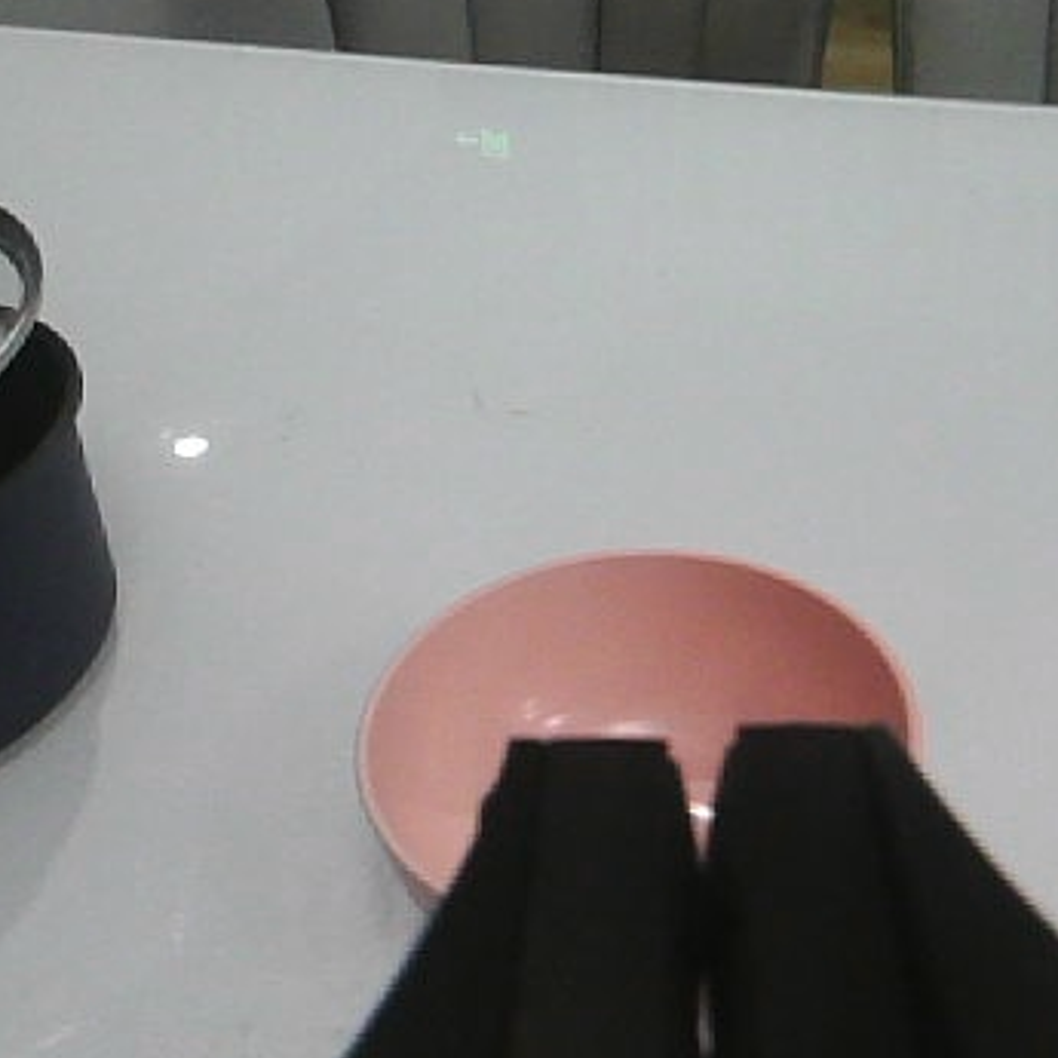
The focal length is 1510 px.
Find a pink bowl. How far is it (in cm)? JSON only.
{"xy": [651, 645], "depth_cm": 42.1}
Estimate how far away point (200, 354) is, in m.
0.65
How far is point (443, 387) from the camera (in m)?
0.62
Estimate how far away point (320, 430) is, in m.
0.59
